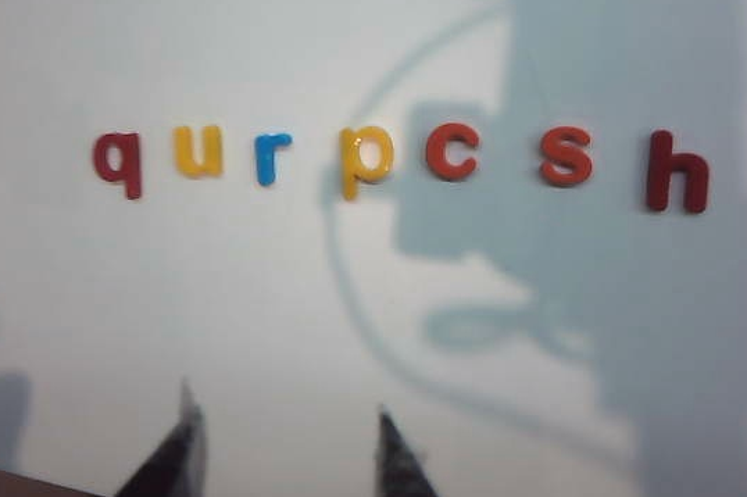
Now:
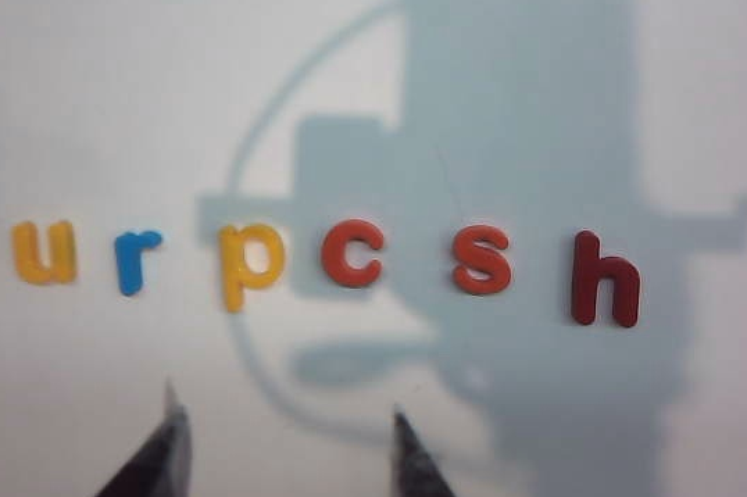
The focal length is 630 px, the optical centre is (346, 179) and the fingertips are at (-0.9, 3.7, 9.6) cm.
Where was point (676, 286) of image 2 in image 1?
[744, 178]
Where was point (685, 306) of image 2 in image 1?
out of view
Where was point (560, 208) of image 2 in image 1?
[638, 112]
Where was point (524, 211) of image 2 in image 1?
[605, 114]
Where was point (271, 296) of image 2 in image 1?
[381, 188]
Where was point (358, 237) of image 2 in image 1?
[457, 137]
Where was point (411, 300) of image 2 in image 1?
[502, 192]
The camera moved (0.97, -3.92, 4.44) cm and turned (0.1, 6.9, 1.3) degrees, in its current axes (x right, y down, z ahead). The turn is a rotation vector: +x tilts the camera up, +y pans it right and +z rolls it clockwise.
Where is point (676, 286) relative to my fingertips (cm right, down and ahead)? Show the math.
In image 1: (744, 178)
Lens distortion: small
With the camera's turn undone = (744, 178) rotated by (-0.1, -6.9, -1.3) degrees = (645, 172)
Parallax in y = 172 - 286 = -114 px
Pixels from centre = 172 - 179 = -7 px
Depth = (focal length * move down - pixels from centre * move ahead) / parallax = (630 * (-3.92) - (-7) * 4.44) / (-114) = (-2469.6 - (-31.08)) / (-114) = -2438.52 / (-114) = 21.4 cm
Right of the camera = (x - centre x) * depth / focal length = (676 - 346) * 21.4 / 630 = 11.2 cm
Down from the camera = (y - centre y) * depth / focal length = (286 - 179) * 21.4 / 630 = 3.6 cm
From the fingertips = (right, down, depth) - fingertips = (11.2, 3.6, 21.4) - (-0.9, 3.7, 9.6) = (12.1, -0.1, 11.8) cm
Between the fingers? no
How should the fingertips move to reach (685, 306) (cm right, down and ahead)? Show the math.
In image 1: out of view, so can't triangulate
Depth by eye ~ 21.6 cm
Right of the camera = (x - centre x) * depth / focal length = (685 - 346) * 21.6 / 630 = 11.6 cm
Down from the camera = (y - centre y) * depth / focal length = (306 - 179) * 21.6 / 630 = 4.4 cm
From the fingertips = (right, down, depth) - fingertips = (11.6, 4.4, 21.6) - (-0.9, 3.7, 9.6) = (12.5, 0.7, 12.0) cm
Between the fingers? no
